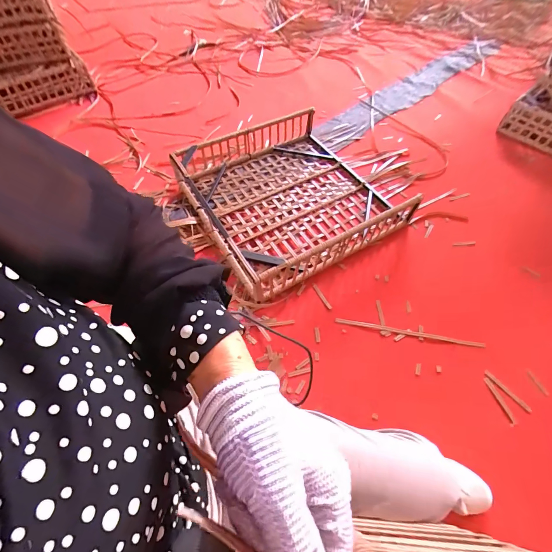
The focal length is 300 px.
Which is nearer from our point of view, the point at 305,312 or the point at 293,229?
the point at 305,312

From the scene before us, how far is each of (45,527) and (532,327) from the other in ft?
3.592

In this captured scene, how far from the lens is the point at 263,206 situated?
107.1 cm

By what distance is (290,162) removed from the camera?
3.962ft

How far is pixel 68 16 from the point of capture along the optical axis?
1.682 meters

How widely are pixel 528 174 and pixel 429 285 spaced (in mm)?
919

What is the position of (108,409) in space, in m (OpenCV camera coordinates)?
(-0.090, 0.071, 0.164)

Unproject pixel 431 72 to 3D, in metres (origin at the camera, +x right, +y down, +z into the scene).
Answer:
(0.860, -1.129, 1.688)

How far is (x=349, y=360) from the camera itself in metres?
0.818

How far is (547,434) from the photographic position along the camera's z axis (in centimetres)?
70.9

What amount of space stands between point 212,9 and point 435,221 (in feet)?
7.474

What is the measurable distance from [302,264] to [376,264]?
23.0cm

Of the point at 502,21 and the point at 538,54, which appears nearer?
the point at 538,54

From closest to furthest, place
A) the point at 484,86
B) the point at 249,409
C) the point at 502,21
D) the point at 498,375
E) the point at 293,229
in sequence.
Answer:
the point at 249,409, the point at 498,375, the point at 293,229, the point at 484,86, the point at 502,21

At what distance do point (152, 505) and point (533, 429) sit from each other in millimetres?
895

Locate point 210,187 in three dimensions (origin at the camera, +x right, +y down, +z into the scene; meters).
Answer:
(-0.244, -0.327, 1.128)

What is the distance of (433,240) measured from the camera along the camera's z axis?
1009mm

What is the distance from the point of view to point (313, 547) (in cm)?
13.1

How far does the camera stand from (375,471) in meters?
0.312

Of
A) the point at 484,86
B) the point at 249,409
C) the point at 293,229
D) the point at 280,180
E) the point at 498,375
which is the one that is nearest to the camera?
the point at 249,409

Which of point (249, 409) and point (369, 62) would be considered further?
point (369, 62)

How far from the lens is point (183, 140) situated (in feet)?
4.250

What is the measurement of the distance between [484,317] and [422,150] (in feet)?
2.413
